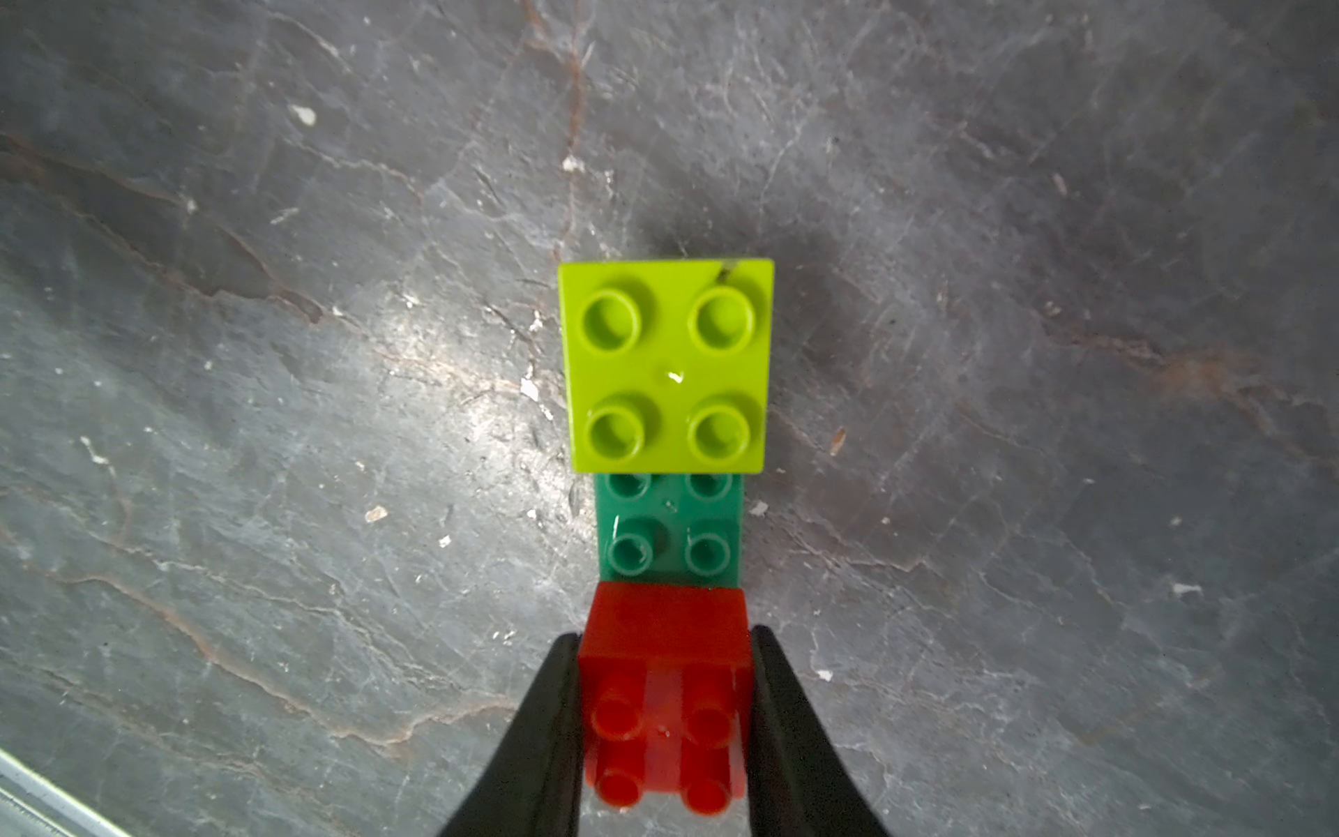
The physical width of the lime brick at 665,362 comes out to 1.3 inches.
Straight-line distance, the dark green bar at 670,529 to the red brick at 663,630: 0.7 inches.
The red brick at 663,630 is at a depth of 3.4 inches.
